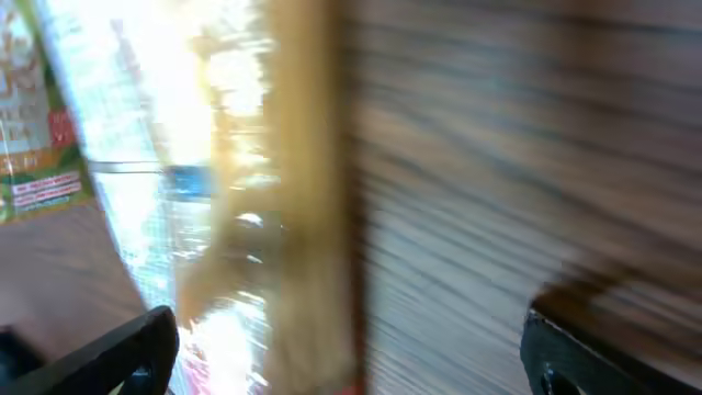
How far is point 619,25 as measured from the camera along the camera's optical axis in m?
0.067

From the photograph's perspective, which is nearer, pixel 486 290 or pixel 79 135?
pixel 486 290

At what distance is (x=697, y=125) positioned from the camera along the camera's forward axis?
67 mm

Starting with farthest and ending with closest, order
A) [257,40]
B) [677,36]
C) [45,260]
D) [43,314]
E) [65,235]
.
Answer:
1. [43,314]
2. [45,260]
3. [65,235]
4. [257,40]
5. [677,36]

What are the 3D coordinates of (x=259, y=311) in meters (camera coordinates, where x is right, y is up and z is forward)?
(-0.026, -0.034, 0.106)

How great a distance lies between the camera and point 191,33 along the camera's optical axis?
3.59 inches

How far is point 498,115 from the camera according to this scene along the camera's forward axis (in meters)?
0.082

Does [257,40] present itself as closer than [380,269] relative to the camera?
Yes

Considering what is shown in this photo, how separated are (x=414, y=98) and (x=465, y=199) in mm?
29

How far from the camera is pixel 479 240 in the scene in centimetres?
9.5

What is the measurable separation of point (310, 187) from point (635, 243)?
7.8cm

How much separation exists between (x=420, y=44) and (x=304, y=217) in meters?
0.054

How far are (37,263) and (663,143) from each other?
13.50 inches

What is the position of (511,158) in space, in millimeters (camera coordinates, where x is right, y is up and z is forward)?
(39, 9, 84)

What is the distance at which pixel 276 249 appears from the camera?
0.101 m

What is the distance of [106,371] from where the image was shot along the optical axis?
6.8cm

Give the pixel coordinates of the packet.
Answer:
(165, 165)

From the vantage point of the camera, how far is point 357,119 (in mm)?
98
